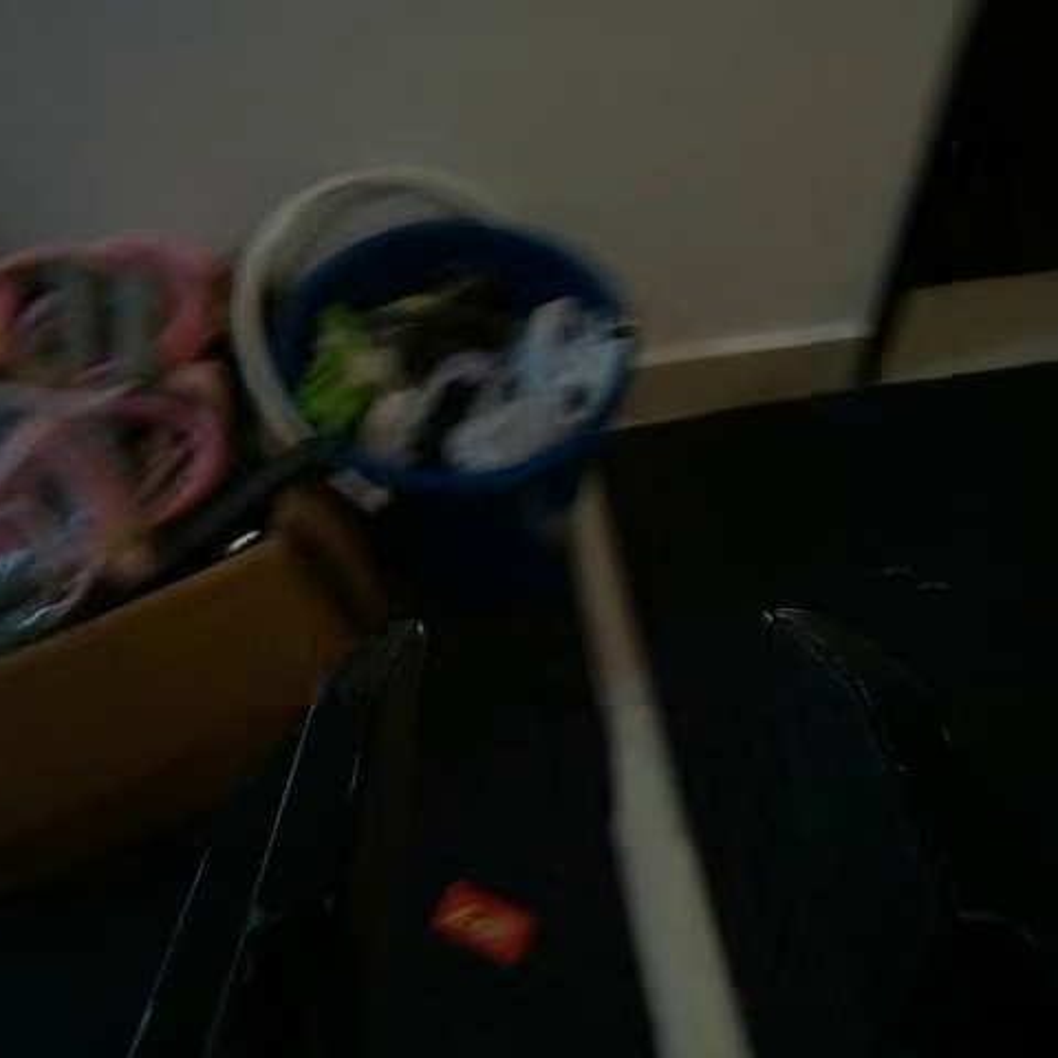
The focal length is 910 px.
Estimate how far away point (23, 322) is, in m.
0.660
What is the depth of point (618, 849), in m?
0.789
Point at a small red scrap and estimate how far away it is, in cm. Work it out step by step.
Position in the image: (483, 922)
Edges: (440, 902), (531, 945)
Size in the image = sqrt((531 - 440)**2 + (945 - 902)**2) = 101 px
Actual size ~ 8.5 cm
Distance = focal length * actual size / size in the image = 910 * 8.5 / 101 = 76.6 cm
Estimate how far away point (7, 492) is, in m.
0.614
